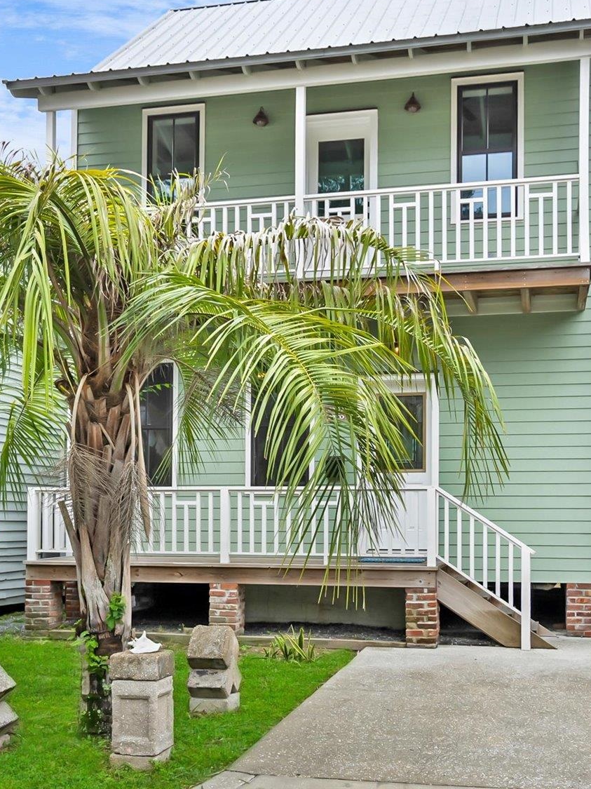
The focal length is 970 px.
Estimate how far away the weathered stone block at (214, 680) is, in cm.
652.7
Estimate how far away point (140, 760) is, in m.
5.395
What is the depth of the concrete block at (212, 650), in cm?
657.8
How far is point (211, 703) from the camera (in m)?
6.531
